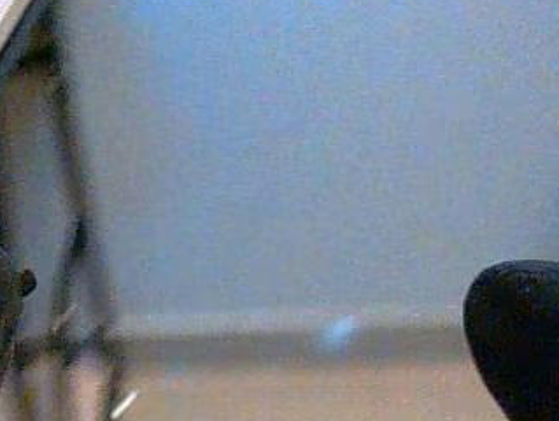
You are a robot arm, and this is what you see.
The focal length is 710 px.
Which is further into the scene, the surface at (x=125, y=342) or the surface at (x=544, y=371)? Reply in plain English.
That would be the surface at (x=125, y=342).

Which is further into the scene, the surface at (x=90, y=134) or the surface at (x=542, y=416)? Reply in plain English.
That would be the surface at (x=90, y=134).

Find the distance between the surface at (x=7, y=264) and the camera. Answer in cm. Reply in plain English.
Roughly 9.3 centimeters from the viewpoint.

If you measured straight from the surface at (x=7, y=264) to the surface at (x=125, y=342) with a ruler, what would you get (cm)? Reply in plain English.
Roughly 99.6 centimeters.

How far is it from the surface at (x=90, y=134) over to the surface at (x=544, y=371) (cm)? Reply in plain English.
About 82.7 centimeters.

